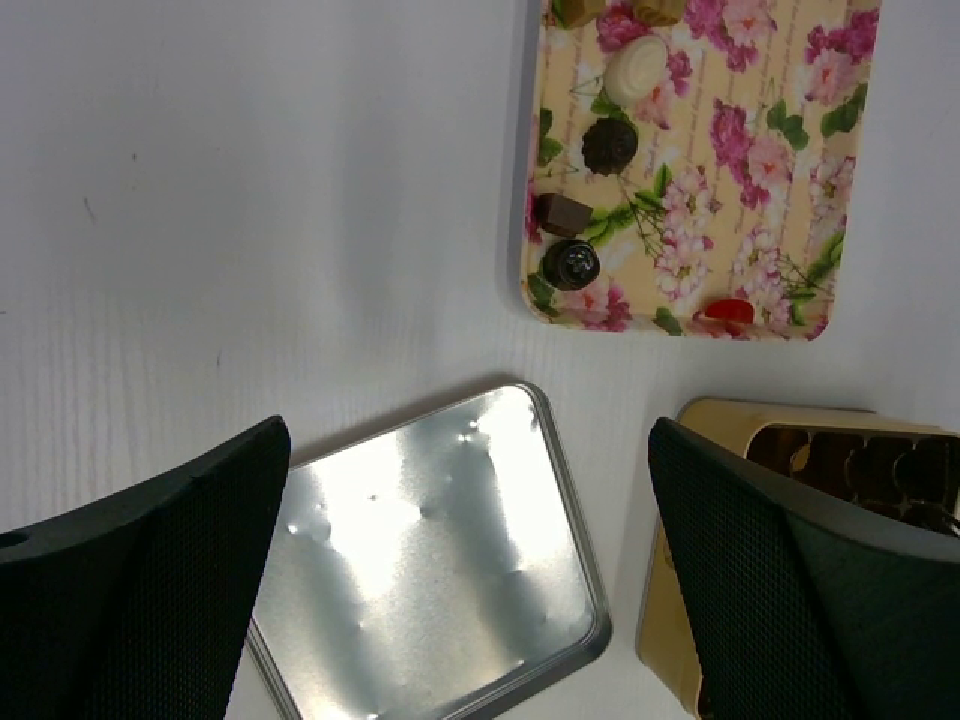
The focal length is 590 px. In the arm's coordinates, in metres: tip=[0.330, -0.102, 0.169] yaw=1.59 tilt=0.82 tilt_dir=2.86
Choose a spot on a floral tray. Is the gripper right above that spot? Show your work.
Floral tray: at (728, 203)
Going straight down, the gripper lands at: (374, 369)
Offset right in the picture ≈ 0.206 m
Offset up in the picture ≈ 0.093 m
Picture right, in the arm's axes = (cos(yaw), sin(yaw)) = (cos(1.59), sin(1.59)) = (-0.019, 1.000)
Picture up, in the arm's axes = (-sin(yaw), cos(yaw)) = (-1.000, -0.019)
Move = offset right × picture right + offset up × picture up = 0.206 × (-0.019, 1.000) + 0.093 × (-1.000, -0.019) = (-0.097, 0.204) m
New position = tip + move = (0.330, -0.102) + (-0.097, 0.204) = (0.233, 0.102) m
Length of the move = √((-0.097)² + 0.204²) = 0.226 m
Lined up (within 0.02 m)? 0.226 ≥ 0.02, so no
